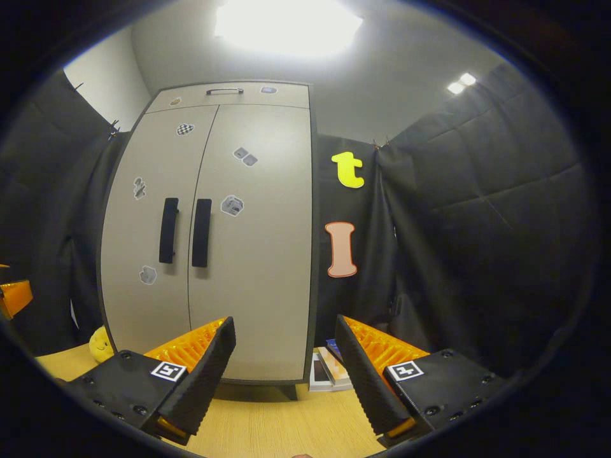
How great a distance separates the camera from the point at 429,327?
57.2 centimetres

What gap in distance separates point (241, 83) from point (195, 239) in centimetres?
55.0

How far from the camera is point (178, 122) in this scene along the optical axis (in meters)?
0.398

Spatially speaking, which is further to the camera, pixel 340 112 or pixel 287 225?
pixel 340 112

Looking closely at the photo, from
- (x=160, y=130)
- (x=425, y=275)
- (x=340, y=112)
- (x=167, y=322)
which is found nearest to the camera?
(x=167, y=322)

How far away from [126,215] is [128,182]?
0.321ft

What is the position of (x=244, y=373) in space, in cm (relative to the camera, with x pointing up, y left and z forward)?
(-36.7, 12.6, 33.4)

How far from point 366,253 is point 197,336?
866mm

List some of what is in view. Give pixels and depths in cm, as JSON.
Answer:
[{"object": "shoe cabinet", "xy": [215, 235], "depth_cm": 36.2}]

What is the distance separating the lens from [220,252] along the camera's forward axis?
35.9 centimetres

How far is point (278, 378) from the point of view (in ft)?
1.140

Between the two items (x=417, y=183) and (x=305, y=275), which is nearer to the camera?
(x=305, y=275)

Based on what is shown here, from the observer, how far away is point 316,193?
1.340 feet

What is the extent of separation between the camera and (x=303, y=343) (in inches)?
14.33

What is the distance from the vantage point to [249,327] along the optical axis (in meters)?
0.348

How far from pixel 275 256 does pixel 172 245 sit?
199 millimetres

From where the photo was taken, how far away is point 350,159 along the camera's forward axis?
991mm

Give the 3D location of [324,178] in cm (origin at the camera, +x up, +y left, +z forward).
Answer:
(27.3, -9.3, 95.0)
